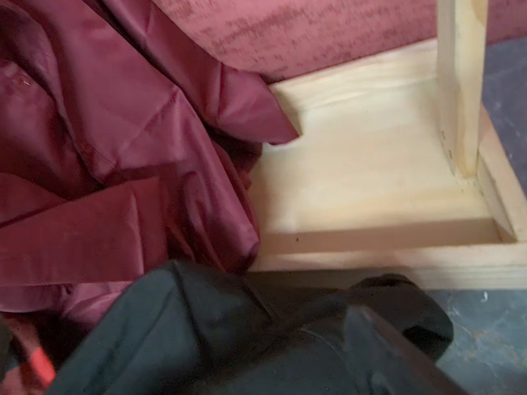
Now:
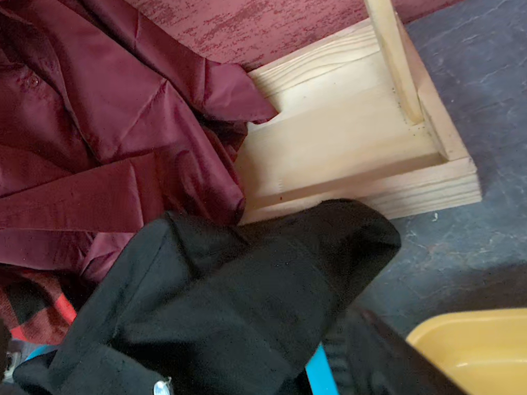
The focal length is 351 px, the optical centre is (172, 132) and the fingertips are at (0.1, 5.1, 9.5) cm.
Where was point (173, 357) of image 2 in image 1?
out of view
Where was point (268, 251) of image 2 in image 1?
[307, 355]
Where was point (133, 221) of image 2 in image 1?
[130, 267]
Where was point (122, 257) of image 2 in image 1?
[115, 310]
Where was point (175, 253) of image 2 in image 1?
[181, 319]
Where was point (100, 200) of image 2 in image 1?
[93, 241]
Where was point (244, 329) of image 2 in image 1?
out of view
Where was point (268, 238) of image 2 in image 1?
[307, 333]
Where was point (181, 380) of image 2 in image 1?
out of view
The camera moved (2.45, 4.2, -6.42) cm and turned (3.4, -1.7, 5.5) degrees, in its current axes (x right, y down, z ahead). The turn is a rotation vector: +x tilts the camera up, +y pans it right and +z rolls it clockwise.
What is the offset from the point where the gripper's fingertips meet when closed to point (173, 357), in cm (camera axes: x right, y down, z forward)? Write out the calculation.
In image 1: out of view, so can't triangulate
Depth ≈ 23.2 cm
Right of the camera ≈ 0.1 cm
Down from the camera ≈ 13.9 cm
From the fingertips = (right, down, depth) - fingertips = (0.1, 13.9, 23.2) - (0.1, 5.1, 9.5) = (0.0, 8.8, 13.7) cm
Between the fingers? no
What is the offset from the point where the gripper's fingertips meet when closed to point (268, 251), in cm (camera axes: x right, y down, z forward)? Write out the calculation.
In image 1: (307, 355)
Lens distortion: small
Corrected for the turn = (307, 355) rotated by (-3.4, 1.7, -5.5) degrees = (348, 373)
Parallax in y = 373 - 251 = 122 px
Pixels from centre = 373 - 132 = 241 px
Depth = (focal length * move down - pixels from centre * move ahead) / parallax = (351 * 4.2 - 241 * (-6.42)) / 122 = (1474.2 - (-1547.22)) / 122 = 3021.42 / 122 = 24.8 cm
Right of the camera ≈ 6.9 cm
Down from the camera ≈ 7.9 cm
From the fingertips = (right, down, depth) - fingertips = (6.9, 7.9, 24.8) - (0.1, 5.1, 9.5) = (6.8, 2.8, 15.3) cm
Between the fingers? no
